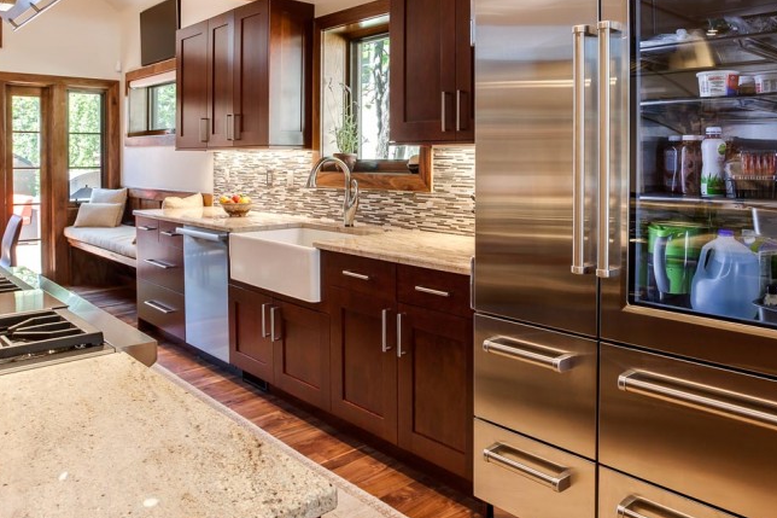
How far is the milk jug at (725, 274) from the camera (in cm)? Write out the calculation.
Endpoints: (725, 229), (725, 318)
Actual span ≈ 24.9 cm
Apparent span = 318 - 229 = 89 px
Focal length ≈ 640 px
Distance from the camera = focal length × actual span / apparent span = 640 × 24.9 / 89 = 179.1 cm
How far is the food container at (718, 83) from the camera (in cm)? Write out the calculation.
Endpoints: (697, 84), (739, 82)
Actual span ≈ 11.7 cm
Apparent span = √((739 - 697)² + (84 - 82)²) = 42 px
Distance from the camera = focal length × actual span / apparent span = 640 × 11.7 / 42 = 178.3 cm
